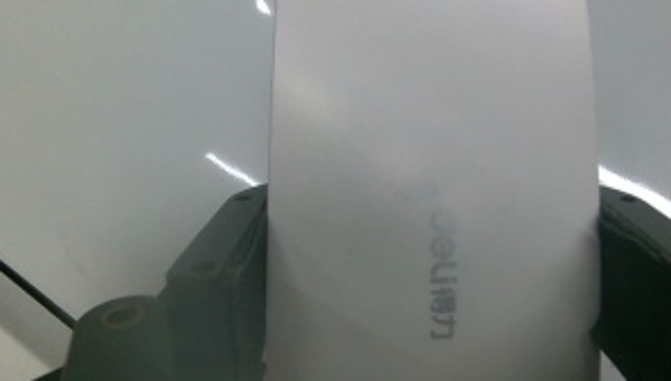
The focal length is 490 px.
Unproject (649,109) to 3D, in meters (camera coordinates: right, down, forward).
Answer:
(0.093, -0.024, 0.136)

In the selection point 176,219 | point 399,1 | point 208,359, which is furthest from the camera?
point 176,219

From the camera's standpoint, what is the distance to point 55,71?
18.7 centimetres

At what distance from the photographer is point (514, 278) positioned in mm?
81

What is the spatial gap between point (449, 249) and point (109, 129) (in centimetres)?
14.1

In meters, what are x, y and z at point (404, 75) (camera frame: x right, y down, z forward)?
(0.012, -0.020, 0.086)

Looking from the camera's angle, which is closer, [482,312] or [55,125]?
[482,312]

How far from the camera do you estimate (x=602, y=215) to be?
0.083 metres

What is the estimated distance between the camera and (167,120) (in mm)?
174

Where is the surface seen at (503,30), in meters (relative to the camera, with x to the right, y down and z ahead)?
(0.031, -0.029, 0.086)

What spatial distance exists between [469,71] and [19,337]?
0.189 metres

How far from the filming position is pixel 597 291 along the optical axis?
8.1 cm

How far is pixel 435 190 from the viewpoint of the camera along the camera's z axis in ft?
0.273

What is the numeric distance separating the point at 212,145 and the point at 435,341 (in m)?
0.112

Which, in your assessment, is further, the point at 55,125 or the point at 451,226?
the point at 55,125

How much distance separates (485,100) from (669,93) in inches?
3.50

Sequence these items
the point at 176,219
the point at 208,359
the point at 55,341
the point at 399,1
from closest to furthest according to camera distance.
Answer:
1. the point at 208,359
2. the point at 399,1
3. the point at 176,219
4. the point at 55,341

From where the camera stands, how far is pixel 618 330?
7.6cm

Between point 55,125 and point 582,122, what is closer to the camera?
point 582,122

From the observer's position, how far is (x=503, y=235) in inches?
3.21

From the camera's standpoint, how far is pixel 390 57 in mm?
87

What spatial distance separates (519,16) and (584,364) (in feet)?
0.206
